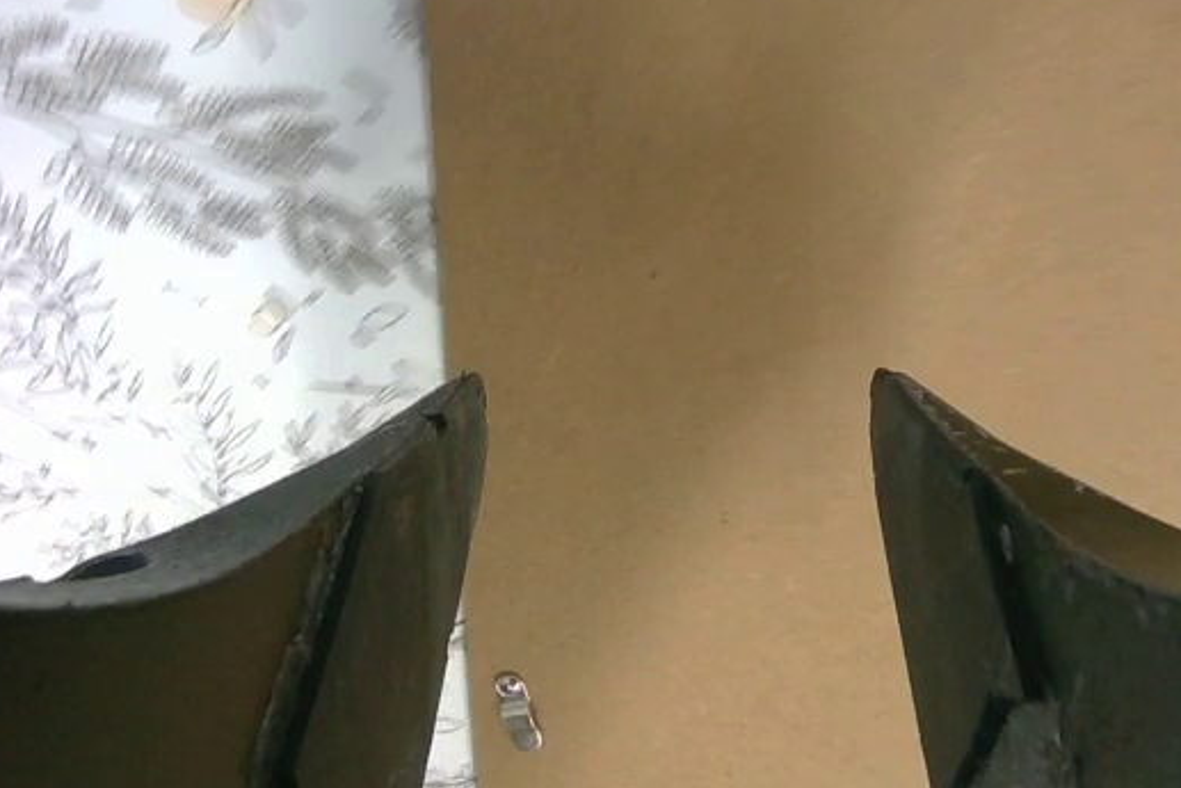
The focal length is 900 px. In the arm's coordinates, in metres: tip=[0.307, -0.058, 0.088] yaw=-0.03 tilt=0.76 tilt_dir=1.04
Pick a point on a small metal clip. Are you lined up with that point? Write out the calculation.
Small metal clip: at (515, 700)
Going straight down, the gripper lands at: (560, 307)
Offset right in the picture ≈ -0.014 m
Offset up in the picture ≈ -0.106 m
Picture right, in the arm's axes = (cos(yaw), sin(yaw)) = (cos(-0.03), sin(-0.03)) = (1.000, -0.030)
Picture up, in the arm's axes = (-sin(yaw), cos(yaw)) = (0.030, 1.000)
Move = offset right × picture right + offset up × picture up = -0.014 × (1.000, -0.030) + (-0.106) × (0.030, 1.000) = (-0.017, -0.106) m
Target = tip + move = (0.307, -0.058) + (-0.017, -0.106) = (0.290, -0.164) m
Distance to move = √((-0.017)² + (-0.106)²) = 0.107 m
Lined up (within 0.02 m)? 0.107 ≥ 0.02, so no
